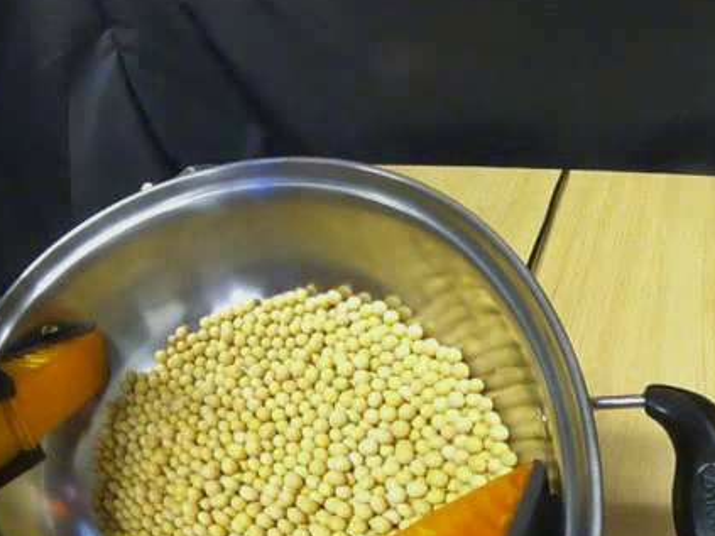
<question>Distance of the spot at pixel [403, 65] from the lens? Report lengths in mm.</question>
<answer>610 millimeters</answer>
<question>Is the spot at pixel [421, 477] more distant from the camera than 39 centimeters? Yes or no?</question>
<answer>no</answer>
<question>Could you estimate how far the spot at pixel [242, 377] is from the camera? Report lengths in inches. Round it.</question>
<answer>10 inches</answer>
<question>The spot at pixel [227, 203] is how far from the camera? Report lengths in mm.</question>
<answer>247 millimeters</answer>
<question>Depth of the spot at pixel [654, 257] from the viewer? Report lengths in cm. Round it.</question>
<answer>41 centimeters</answer>
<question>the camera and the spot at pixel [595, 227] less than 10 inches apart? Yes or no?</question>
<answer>no</answer>
